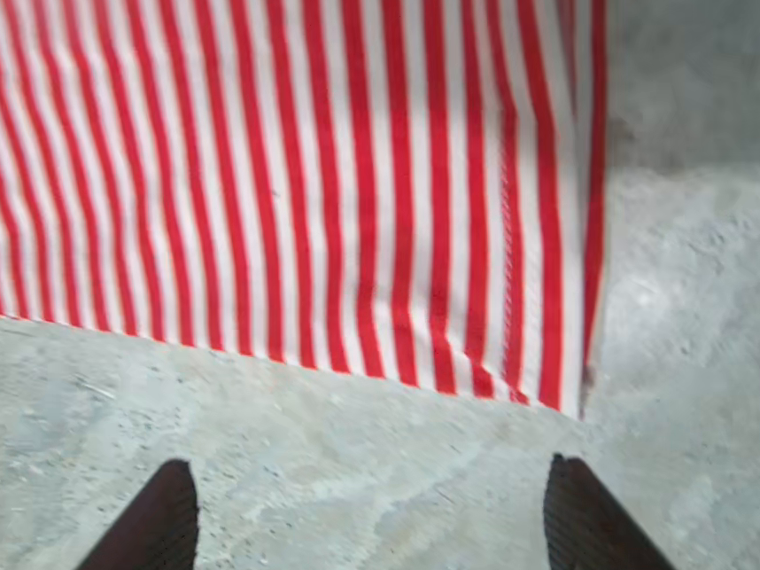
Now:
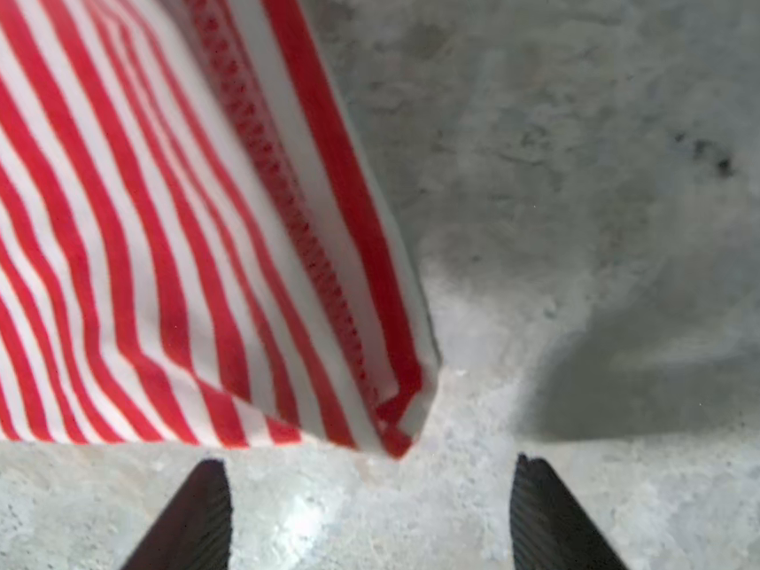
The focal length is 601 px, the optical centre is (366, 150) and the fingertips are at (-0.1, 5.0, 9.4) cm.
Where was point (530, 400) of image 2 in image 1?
[647, 404]
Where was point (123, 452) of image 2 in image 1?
[316, 383]
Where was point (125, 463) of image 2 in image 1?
[308, 391]
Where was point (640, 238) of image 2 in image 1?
[758, 316]
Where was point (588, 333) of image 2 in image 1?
[704, 368]
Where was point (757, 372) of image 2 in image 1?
out of view
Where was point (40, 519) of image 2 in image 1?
[199, 423]
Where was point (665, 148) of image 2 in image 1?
out of view
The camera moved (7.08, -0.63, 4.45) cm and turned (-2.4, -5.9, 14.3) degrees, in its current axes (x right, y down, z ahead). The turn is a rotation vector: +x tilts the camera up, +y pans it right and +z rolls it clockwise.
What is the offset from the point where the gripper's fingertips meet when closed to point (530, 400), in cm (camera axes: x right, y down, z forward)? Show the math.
Match in image 1: (647, 404)
Lens distortion: small
Corrected for the turn = (647, 404) rotated by (2.4, 5.9, -14.3) degrees = (776, 301)
Parallax in x = 776 - 530 = 246 px
Pixels from centre = 776 - 366 = 410 px
Depth = (focal length * move right - pixels from centre * move ahead) / parallax = (601 * 7.08 - 410 * 4.45) / 246 = (4255.08 - 1824.5) / 246 = 2430.58 / 246 = 9.9 cm
Right of the camera ~ 2.7 cm
Down from the camera ~ 3.9 cm
Offset = (right, down, depth) - fingertips = (2.7, 3.9, 9.9) - (-0.1, 5.0, 9.4) = (2.8, -1.1, 0.5) cm
Would the fingertips close on that exact spot? maybe
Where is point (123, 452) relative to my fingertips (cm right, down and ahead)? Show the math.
Match in image 1: (316, 383)
Lens distortion: small
Corrected for the turn = (316, 383) rotated by (2.4, 5.9, -14.3) degrees = (433, 352)
Parallax in x = 433 - 123 = 310 px
Pixels from centre = 433 - 366 = 67 px
Depth = (focal length * move right - pixels from centre * move ahead) / parallax = (601 * 7.08 - 67 * 4.45) / 310 = (4255.08 - 298.15) / 310 = 3956.93 / 310 = 12.8 cm
Right of the camera ~ -5.2 cm
Down from the camera ~ 6.0 cm
Offset = (right, down, depth) - fingertips = (-5.2, 6.0, 12.8) - (-0.1, 5.0, 9.4) = (-5.1, 1.0, 3.4) cm
Would the fingertips close on that exact spot? no
